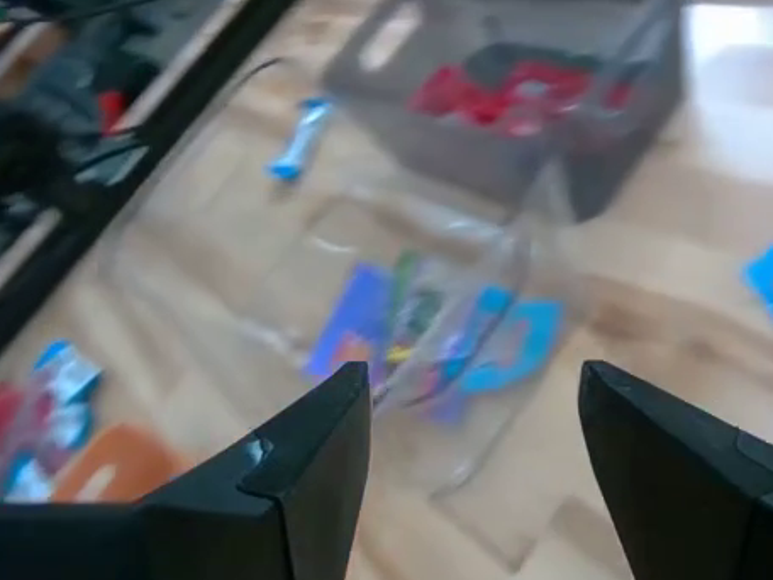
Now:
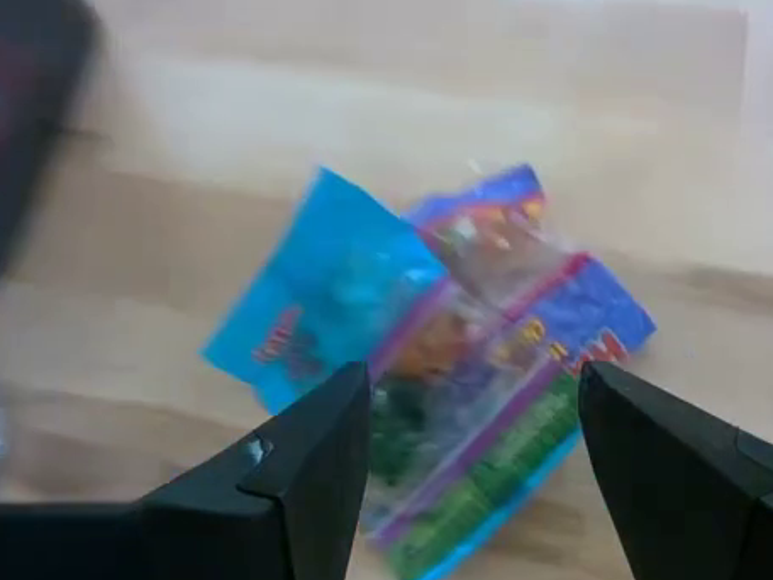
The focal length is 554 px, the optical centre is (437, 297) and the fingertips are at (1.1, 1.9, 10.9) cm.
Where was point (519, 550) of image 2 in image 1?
out of view
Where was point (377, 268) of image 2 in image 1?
out of view
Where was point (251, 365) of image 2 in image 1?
out of view
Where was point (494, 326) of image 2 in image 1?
out of view
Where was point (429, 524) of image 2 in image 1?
out of view
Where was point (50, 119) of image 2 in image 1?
[649, 132]
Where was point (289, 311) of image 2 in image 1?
out of view
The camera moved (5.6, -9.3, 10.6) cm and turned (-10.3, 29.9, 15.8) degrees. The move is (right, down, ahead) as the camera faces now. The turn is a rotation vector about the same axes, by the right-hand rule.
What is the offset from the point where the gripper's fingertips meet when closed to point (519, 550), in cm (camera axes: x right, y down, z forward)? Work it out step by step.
Same point in image 1: out of view, so can't triangulate
Depth ≈ 15.2 cm
Right of the camera = (x - centre x) × depth / focal length = (519 - 437) × 15.2 / 554 = 2.2 cm
Down from the camera = (y - centre y) × depth / focal length = (550 - 297) × 15.2 / 554 = 6.9 cm
From the fingertips = (right, down, depth) - fingertips = (2.2, 6.9, 15.2) - (1.1, 1.9, 10.9) = (1.1, 5.0, 4.3) cm
Between the fingers? no
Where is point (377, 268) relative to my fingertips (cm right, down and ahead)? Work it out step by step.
Same point in image 1: out of view, so can't triangulate
Depth ≈ 14.6 cm
Right of the camera = (x - centre x) × depth / focal length = (377 - 437) × 14.6 / 554 = -1.6 cm
Down from the camera = (y - centre y) × depth / focal length = (268 - 297) × 14.6 / 554 = -0.8 cm
From the fingertips = (right, down, depth) - fingertips = (-1.6, -0.8, 14.6) - (1.1, 1.9, 10.9) = (-2.7, -2.7, 3.7) cm
Between the fingers? no
